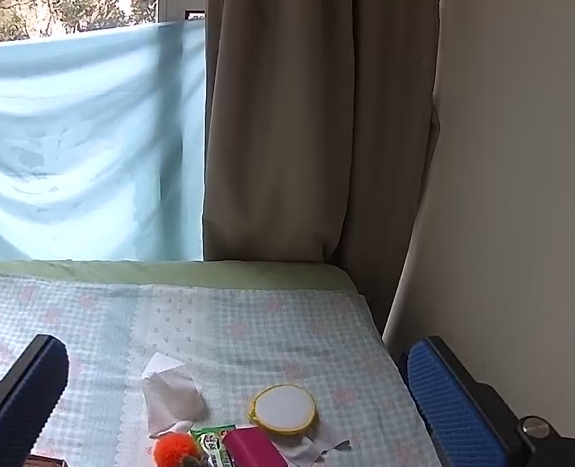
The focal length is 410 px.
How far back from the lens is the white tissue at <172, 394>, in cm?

67.3

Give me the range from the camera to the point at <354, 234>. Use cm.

110.4

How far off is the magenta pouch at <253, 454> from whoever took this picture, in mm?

552

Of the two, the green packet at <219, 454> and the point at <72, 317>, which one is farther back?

point at <72, 317>

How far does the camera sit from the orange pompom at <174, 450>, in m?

0.525

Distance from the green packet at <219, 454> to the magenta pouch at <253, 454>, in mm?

66

